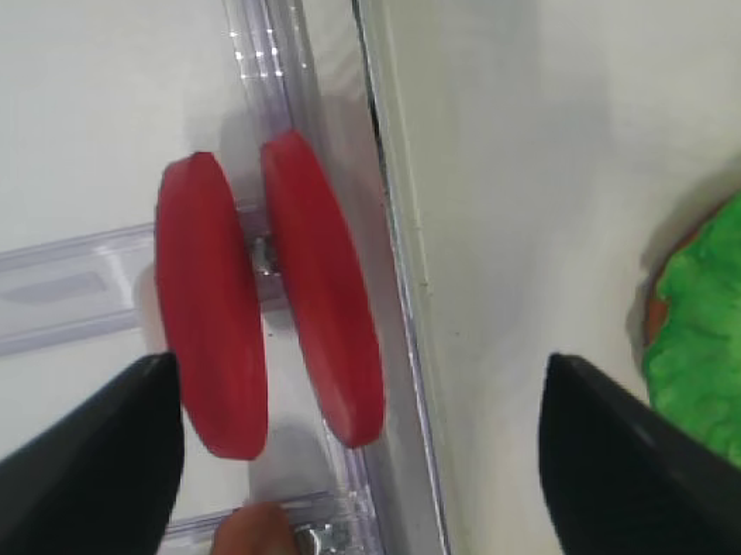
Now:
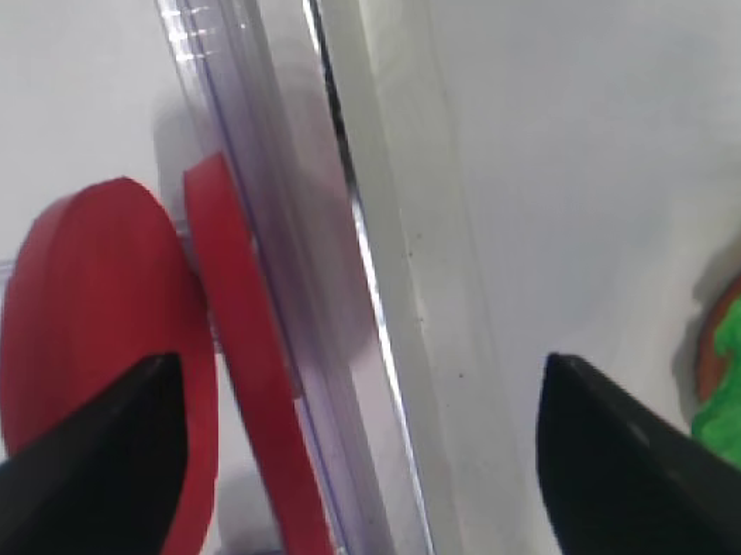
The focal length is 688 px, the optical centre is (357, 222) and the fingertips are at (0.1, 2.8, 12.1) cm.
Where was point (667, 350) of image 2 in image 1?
[620, 312]
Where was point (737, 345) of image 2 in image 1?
[673, 293]
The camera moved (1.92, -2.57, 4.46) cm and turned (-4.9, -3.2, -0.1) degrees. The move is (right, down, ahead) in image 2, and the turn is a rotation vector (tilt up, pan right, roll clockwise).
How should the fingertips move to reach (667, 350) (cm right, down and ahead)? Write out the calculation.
In image 1: (620, 312)
Lens distortion: small
Corrected for the turn = (620, 312) rotated by (4.9, 3.2, 0.1) degrees = (663, 255)
Disparity in y = 255 − 350 = -95 px
Pixels from centre = 255 − 222 = 33 px
Depth = (focal length × move down − pixels from centre × move ahead) ÷ disparity = (688 × (-2.57) − 33 × 4.46) ÷ (-95) = (-1768.16 − 147.18) ÷ (-95) = -1915.34 ÷ (-95) = 20.2 cm
Right of the camera = (x − centre x) × depth ÷ focal length = (667 − 357) × 20.2 ÷ 688 = 9.1 cm
Down from the camera = (y − centre y) × depth ÷ focal length = (350 − 222) × 20.2 ÷ 688 = 3.8 cm
From the fingertips = (right, down, depth) − fingertips = (9.1, 3.8, 20.2) − (0.1, 2.8, 12.1) = (9.0, 1.0, 8.1) cm
Would closing now pinch that exact spot? no
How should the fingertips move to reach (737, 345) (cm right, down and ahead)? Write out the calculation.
In image 1: (673, 293)
Lens distortion: small
Corrected for the turn = (673, 293) rotated by (4.9, 3.2, 0.1) degrees = (719, 236)
Disparity in y = 236 − 345 = -109 px
Pixels from centre = 236 − 222 = 14 px
Depth = (focal length × move down − pixels from centre × move ahead) ÷ disparity = (688 × (-2.57) − 14 × 4.46) ÷ (-109) = (-1768.16 − 62.44) ÷ (-109) = -1830.6 ÷ (-109) = 16.8 cm
Right of the camera = (x − centre x) × depth ÷ focal length = (737 − 357) × 16.8 ÷ 688 = 9.3 cm
Down from the camera = (y − centre y) × depth ÷ focal length = (345 − 222) × 16.8 ÷ 688 = 3.0 cm
From the fingertips = (right, down, depth) − fingertips = (9.3, 3.0, 16.8) − (0.1, 2.8, 12.1) = (9.2, 0.2, 4.7) cm
Would closing now pinch that exact spot? no
